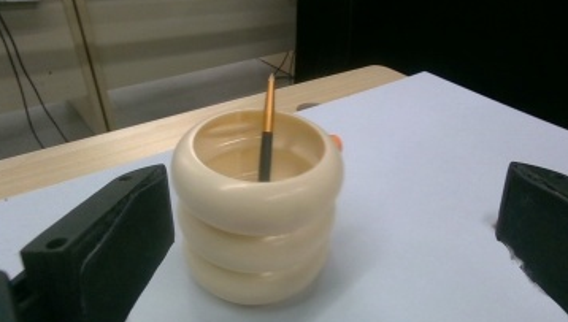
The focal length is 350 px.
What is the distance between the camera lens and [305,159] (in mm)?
238

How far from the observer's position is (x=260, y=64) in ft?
6.950

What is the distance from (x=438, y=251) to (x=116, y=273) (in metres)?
0.262

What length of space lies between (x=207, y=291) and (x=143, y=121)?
4.903ft

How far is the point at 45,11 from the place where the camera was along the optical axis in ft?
3.657

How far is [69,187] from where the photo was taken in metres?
0.302

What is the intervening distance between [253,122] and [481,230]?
0.219 m

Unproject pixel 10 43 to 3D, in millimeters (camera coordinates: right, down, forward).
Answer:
(-843, -363, 1089)

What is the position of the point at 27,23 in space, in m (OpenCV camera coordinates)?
(-0.800, -0.433, 1.100)

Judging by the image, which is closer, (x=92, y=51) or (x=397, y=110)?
(x=397, y=110)

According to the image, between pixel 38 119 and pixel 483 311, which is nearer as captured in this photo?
pixel 483 311

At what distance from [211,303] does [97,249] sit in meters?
0.180

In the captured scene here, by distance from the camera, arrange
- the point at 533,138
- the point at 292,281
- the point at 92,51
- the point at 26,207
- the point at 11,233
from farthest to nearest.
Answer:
the point at 92,51 → the point at 533,138 → the point at 26,207 → the point at 11,233 → the point at 292,281

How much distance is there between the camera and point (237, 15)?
1590 millimetres

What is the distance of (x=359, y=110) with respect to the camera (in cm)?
46.1

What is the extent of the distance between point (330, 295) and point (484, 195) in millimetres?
201

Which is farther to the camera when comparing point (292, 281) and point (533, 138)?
point (533, 138)

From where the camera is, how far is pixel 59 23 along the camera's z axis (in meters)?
1.156

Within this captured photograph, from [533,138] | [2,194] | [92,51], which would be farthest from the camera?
[92,51]

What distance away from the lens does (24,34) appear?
3.632 feet

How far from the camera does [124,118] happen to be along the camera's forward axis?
5.067ft

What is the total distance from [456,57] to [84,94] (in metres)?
1.316

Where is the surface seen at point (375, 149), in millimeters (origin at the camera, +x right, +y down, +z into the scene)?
(103, -13, 384)
